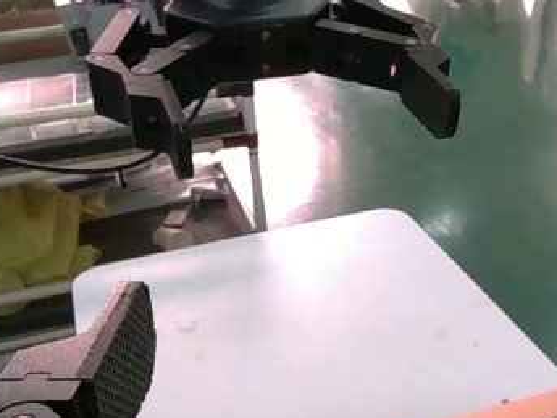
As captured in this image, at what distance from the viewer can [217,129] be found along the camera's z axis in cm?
144.0

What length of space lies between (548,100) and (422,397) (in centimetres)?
299.6

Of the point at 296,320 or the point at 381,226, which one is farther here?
the point at 381,226

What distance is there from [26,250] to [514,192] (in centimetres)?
184.1

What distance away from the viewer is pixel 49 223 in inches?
65.80

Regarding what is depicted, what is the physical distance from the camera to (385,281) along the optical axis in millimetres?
1086

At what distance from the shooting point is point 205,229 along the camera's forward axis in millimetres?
1847

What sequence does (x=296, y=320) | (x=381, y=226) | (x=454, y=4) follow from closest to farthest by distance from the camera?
(x=296, y=320) < (x=381, y=226) < (x=454, y=4)

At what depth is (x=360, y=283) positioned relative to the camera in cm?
108.5

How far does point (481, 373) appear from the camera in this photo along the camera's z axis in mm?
885

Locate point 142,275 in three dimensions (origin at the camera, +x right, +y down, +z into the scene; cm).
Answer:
(-21.6, 10.8, 114.9)

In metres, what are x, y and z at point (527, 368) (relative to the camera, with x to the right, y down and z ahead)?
(0.325, 0.209, 0.886)

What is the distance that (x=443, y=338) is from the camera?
0.95 m

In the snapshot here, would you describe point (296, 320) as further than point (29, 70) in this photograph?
No

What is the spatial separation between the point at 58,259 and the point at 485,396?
112.0 centimetres

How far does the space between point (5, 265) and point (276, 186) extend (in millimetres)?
1454

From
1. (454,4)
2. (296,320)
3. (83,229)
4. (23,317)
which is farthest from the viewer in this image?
(454,4)

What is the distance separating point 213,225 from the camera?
186.6cm

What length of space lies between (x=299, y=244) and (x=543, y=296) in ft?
4.05

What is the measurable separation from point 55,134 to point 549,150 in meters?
2.23

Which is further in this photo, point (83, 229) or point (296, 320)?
point (83, 229)

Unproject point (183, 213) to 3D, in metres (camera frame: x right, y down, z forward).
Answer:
(-0.254, 0.016, 1.938)

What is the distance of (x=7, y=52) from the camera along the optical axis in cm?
188.6
